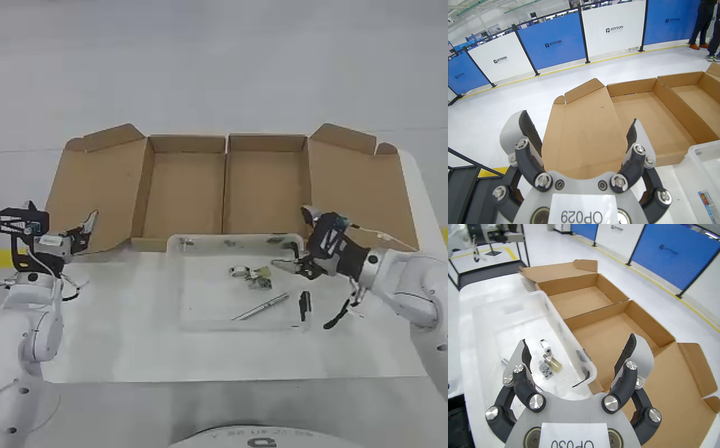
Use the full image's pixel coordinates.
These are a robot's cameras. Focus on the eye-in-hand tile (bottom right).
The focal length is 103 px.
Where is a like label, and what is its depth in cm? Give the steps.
Pixel: (573, 435)
Edges: (540, 435), (608, 435)
Apparent span = 608 − 540 = 68 px
Physical span ≈ 3.3 cm
Depth = focal length × physical span ÷ apparent span = 103 × 3.3 ÷ 68 = 5.0 cm
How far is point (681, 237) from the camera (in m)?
1.72
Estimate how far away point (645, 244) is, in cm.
237.2
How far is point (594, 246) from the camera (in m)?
2.98
